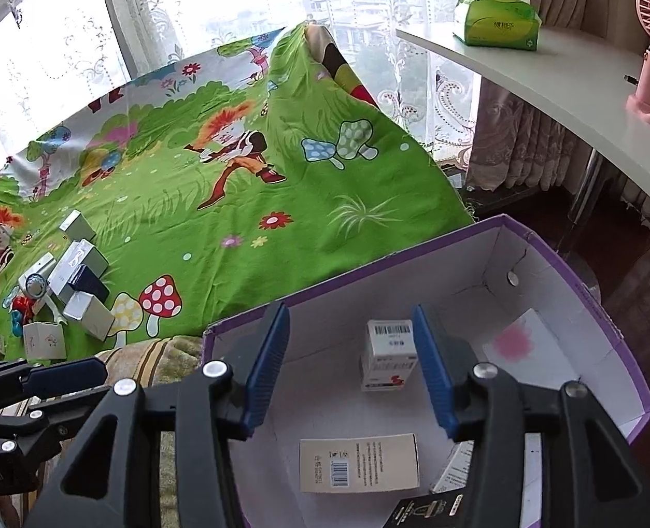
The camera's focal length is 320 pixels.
1. Say whether the surface at <174, 148> is located less than 24 cm from the camera that shot this. True or false?
false
2. What's the range from the camera to the surface at <168, 343>, in cm? Roughly is fine. Tell me briefly.
Depth: 24 cm.
3. how far away is the surface at <594, 314> from the camera in this shot
Report lengths in cm. Roughly is fine. Tell me briefly.
Roughly 19 cm from the viewpoint.
4. From this vantage point, how far off is the surface at <593, 227>, in cm? Roughly is fine. Tell me briefly.
Estimated at 97 cm.
5. how far between the surface at <304, 315> and the surface at <594, 314>
Report lengths in cm. Roughly is fine. Tell me briefly.
Close to 25 cm.
6. Estimate how far from the lens the surface at <514, 241> is. Report lengths in cm. Roughly is fine. Tell me briefly.
27 cm, roughly.
7. Need depth of the surface at <619, 197> from the camera. Report lengths in cm. Roughly is fine. Tell me briefly.
Approximately 92 cm.
